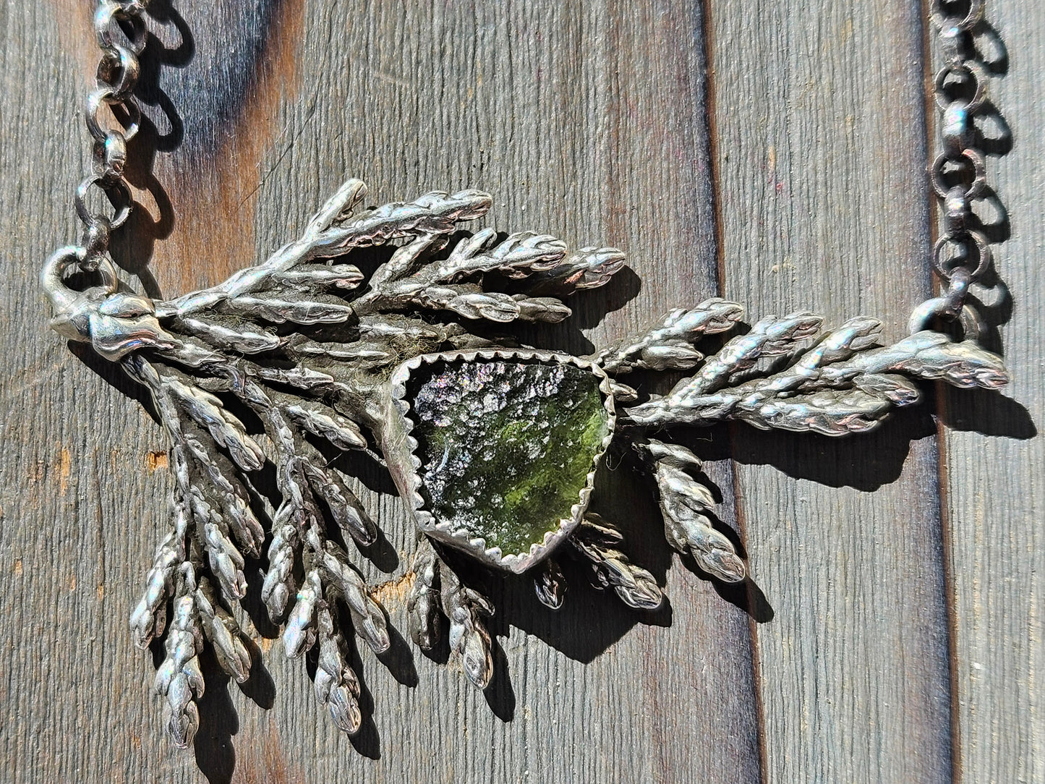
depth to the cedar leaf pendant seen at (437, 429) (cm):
7
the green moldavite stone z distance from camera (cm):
7
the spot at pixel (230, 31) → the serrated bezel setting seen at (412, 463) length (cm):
4
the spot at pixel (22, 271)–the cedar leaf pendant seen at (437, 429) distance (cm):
4
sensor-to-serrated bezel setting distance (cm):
7
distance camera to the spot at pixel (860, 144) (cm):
7
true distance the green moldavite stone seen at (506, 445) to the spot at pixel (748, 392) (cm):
2
